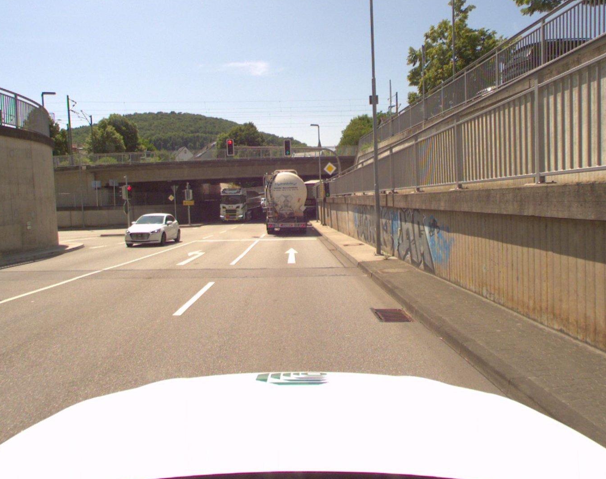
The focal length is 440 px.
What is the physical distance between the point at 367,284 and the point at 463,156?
314cm

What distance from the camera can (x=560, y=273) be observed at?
4689mm

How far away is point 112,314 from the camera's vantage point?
651 cm

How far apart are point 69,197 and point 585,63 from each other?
1899 inches

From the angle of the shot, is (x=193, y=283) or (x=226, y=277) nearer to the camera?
(x=193, y=283)

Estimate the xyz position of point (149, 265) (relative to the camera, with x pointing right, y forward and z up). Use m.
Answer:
(-4.44, 12.45, -0.72)

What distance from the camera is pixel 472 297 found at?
21.8ft

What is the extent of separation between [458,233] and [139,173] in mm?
43510

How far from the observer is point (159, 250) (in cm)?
1742

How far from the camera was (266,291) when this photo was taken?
8422 millimetres

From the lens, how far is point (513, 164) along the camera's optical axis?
222 inches

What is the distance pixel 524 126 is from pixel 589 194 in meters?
1.66

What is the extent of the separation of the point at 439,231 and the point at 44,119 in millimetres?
18174

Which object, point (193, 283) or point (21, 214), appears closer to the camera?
point (193, 283)

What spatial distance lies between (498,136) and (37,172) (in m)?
17.2

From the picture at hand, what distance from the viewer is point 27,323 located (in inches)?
240

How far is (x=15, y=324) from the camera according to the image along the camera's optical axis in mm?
6071

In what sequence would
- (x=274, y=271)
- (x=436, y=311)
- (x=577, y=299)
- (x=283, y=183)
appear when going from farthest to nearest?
(x=283, y=183) → (x=274, y=271) → (x=436, y=311) → (x=577, y=299)

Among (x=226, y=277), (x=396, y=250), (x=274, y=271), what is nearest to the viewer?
(x=226, y=277)

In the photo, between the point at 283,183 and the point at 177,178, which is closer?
the point at 283,183

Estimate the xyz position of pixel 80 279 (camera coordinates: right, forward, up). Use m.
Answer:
(-5.20, 10.01, -0.91)

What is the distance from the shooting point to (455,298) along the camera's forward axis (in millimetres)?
6647

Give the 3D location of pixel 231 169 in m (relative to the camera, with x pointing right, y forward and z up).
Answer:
(-7.95, 47.23, 7.70)
